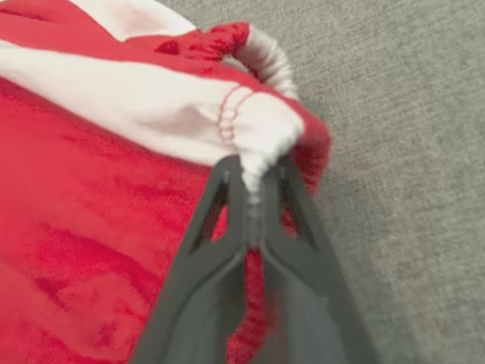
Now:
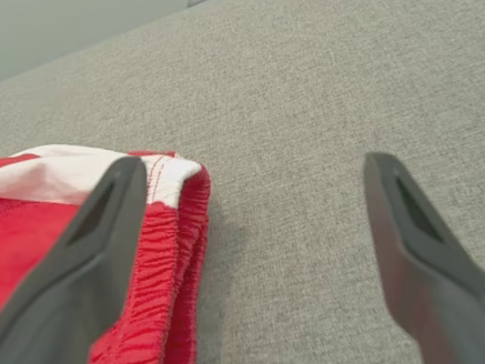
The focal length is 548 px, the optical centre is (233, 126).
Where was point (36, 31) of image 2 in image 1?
out of view
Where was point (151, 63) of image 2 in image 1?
out of view
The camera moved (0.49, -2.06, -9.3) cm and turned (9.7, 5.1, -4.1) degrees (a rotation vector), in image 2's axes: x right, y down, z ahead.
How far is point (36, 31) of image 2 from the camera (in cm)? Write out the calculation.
Same point in image 1: out of view, so can't triangulate
Depth by eye: about 76.8 cm
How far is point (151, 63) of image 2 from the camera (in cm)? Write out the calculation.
Same point in image 1: out of view, so can't triangulate
Depth by eye: about 37.9 cm
